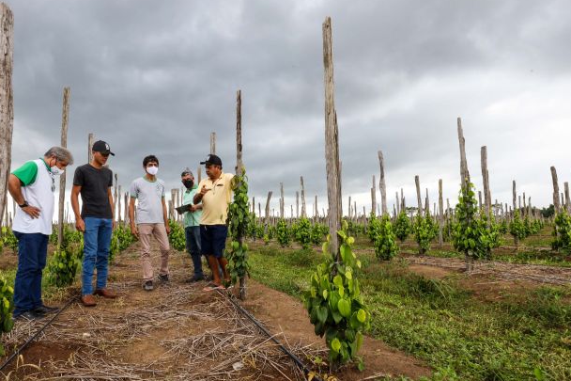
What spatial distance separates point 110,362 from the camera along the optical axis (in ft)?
8.56

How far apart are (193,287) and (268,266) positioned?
4317 millimetres

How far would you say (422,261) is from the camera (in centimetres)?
1087

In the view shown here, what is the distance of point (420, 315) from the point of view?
4.84m

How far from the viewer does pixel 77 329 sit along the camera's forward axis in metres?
3.26

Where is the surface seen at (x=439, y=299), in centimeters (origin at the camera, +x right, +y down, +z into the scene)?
(261, 189, 573)

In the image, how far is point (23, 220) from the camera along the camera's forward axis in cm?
333

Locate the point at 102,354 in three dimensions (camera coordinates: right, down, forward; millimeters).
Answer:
(-1712, 1531, 2780)

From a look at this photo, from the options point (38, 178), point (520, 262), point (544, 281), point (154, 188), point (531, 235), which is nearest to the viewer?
point (38, 178)

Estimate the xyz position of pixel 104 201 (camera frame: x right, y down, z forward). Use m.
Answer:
(-2.62, 0.17, 4.46)

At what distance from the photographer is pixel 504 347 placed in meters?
3.63

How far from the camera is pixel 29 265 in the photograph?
3388 mm

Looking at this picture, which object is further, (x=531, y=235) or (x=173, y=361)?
(x=531, y=235)

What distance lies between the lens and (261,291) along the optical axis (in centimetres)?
541

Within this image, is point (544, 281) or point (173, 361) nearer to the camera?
point (173, 361)

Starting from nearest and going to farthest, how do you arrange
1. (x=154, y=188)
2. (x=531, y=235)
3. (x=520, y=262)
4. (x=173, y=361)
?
(x=173, y=361) < (x=154, y=188) < (x=520, y=262) < (x=531, y=235)

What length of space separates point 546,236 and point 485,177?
13.3 metres

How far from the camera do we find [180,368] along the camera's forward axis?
255 cm

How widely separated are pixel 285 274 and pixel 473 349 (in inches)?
200

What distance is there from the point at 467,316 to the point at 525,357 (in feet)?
5.07

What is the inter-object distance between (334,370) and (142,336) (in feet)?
6.80

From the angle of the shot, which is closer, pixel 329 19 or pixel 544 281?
pixel 329 19

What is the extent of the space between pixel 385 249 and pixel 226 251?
289 inches
